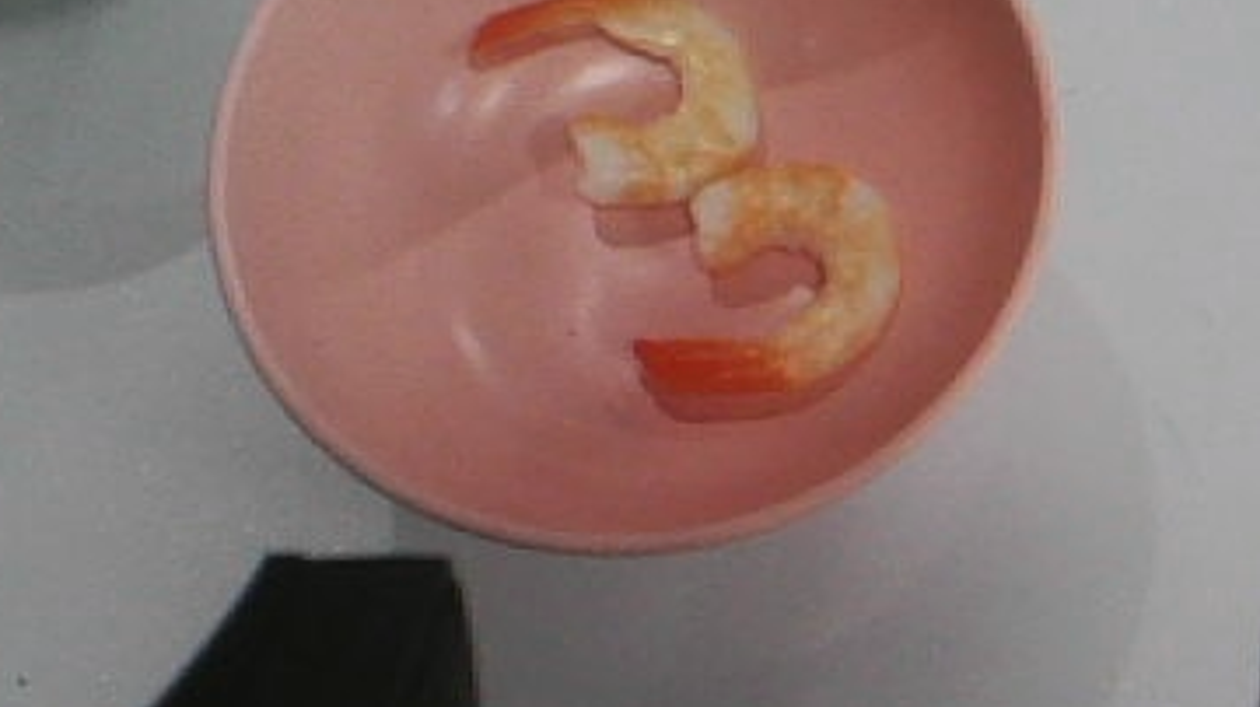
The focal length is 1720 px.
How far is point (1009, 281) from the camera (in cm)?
26.4
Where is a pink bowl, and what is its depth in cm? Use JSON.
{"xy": [435, 302], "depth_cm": 31.0}
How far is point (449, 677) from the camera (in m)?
0.11
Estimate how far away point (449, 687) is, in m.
0.11
